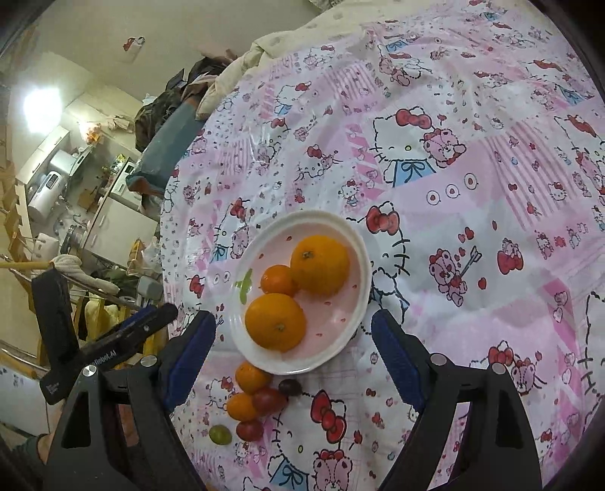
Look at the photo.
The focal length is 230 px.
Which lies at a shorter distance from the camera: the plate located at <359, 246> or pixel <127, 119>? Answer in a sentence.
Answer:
Of the plate located at <359, 246> and pixel <127, 119>, nearest the camera position is the plate located at <359, 246>.
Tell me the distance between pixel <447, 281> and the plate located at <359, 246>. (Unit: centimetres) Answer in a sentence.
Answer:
The plate located at <359, 246> lies at a distance from pixel <447, 281> of about 9.5 centimetres.
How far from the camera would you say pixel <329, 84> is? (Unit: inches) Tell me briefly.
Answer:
The z-distance from the camera to pixel <329, 84> is 14.2 inches.
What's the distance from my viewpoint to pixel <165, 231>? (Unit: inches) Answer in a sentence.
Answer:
Seen from the camera, pixel <165, 231> lies at a depth of 20.3 inches.
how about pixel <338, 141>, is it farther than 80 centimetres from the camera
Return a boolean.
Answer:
False
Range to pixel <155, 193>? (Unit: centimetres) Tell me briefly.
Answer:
The distance between the lens and pixel <155, 193> is 52.4 centimetres.
